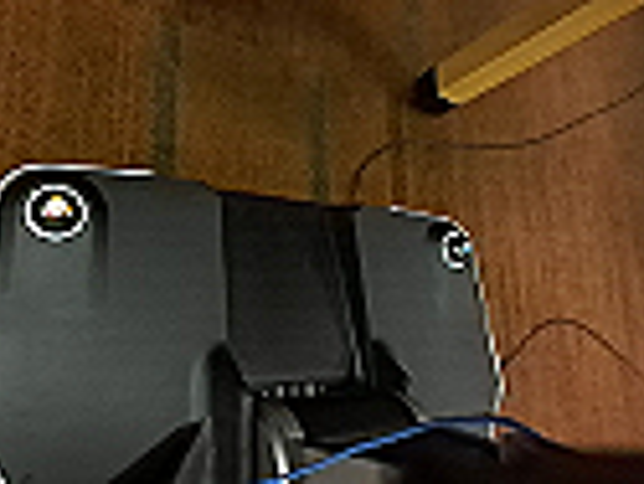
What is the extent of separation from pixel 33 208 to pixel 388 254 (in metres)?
0.426

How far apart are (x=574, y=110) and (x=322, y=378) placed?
1.414m

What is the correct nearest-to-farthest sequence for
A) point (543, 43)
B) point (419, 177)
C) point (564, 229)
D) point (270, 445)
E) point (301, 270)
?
point (270, 445)
point (301, 270)
point (543, 43)
point (419, 177)
point (564, 229)

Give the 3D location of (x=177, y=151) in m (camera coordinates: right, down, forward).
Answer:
(-0.254, -0.159, 0.803)

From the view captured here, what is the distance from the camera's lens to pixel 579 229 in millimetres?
1450

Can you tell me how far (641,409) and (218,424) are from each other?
1.451 meters

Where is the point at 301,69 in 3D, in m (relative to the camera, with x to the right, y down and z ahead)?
(-0.046, -0.369, 1.000)

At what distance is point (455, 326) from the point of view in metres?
0.680

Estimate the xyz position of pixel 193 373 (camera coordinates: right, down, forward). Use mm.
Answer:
(-130, 132, 460)

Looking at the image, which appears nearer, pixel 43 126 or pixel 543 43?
pixel 43 126

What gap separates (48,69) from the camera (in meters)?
0.702

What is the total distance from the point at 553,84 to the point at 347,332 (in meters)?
1.313

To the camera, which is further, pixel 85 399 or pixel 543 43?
pixel 543 43

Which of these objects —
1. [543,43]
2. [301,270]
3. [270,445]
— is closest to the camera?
[270,445]

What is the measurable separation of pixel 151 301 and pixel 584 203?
4.653ft

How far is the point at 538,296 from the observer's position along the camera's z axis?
1.294m

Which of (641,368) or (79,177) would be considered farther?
(641,368)

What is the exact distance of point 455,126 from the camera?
125.3 centimetres

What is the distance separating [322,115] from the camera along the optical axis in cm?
101.3

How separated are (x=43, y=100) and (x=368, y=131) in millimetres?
666

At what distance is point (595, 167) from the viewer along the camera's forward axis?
1.562 metres

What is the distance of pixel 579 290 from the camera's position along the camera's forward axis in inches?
54.78

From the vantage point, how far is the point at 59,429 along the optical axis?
40.1cm
